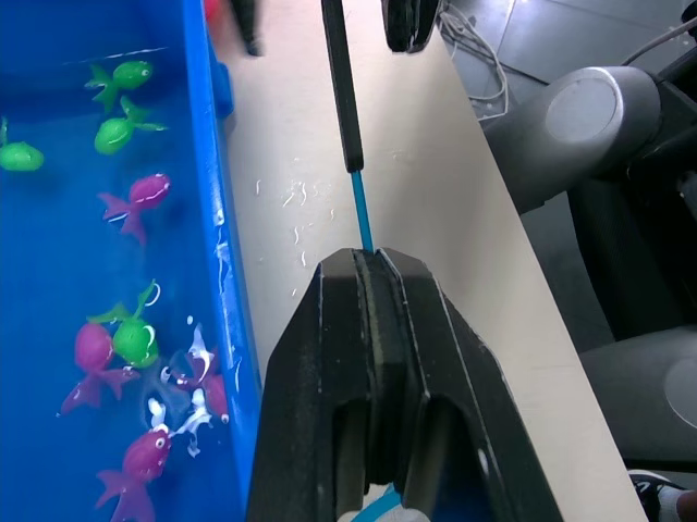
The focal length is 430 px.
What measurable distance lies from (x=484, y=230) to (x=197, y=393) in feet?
0.63

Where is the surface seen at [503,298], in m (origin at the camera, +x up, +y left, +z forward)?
(-0.023, -0.091, 0.252)

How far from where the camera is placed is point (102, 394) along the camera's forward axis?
19.8 cm

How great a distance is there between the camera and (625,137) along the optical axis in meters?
0.35

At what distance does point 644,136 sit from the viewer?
0.35 metres

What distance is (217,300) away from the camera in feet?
0.47

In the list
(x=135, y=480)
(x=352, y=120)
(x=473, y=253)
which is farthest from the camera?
(x=473, y=253)

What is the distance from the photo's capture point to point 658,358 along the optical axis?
338mm

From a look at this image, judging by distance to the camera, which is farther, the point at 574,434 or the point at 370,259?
the point at 574,434

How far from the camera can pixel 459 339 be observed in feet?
0.21

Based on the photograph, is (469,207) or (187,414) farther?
(469,207)

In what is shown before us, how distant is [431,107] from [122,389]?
0.27 metres

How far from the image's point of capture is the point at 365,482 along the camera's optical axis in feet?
0.21

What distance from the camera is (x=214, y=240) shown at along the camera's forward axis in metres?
0.15

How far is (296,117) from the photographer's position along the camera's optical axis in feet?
0.99

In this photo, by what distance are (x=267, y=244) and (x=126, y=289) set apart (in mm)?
79

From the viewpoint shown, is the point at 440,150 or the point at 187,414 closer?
the point at 187,414

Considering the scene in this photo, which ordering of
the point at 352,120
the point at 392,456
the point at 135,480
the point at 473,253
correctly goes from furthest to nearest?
1. the point at 473,253
2. the point at 135,480
3. the point at 352,120
4. the point at 392,456

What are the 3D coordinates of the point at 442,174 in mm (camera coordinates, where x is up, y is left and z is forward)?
(57, -63, 288)

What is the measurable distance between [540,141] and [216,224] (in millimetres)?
323

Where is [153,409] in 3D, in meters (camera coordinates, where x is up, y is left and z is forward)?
(-0.069, 0.091, 0.195)

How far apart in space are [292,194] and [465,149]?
12.4 centimetres

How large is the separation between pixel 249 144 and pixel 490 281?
0.18 meters
